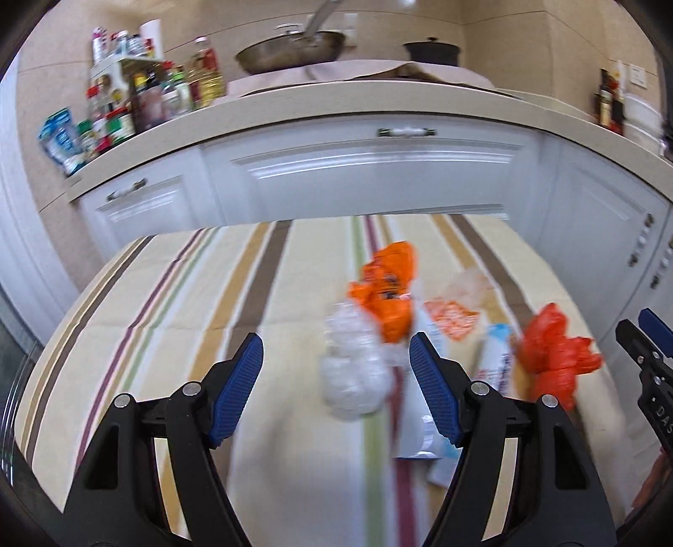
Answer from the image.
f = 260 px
Q1. Estimate how far from the lens the surface at x=400, y=373 is. Give it in m.
A1. Roughly 0.195 meters from the viewpoint.

Q2. Estimate how far from the lens the counter at x=336, y=98 is. Give it in m.
A2. Somewhere near 0.377 meters.

Q3. Please verify whether the lens is less than 0.9 meters from the surface at x=192, y=147.
A3. Yep

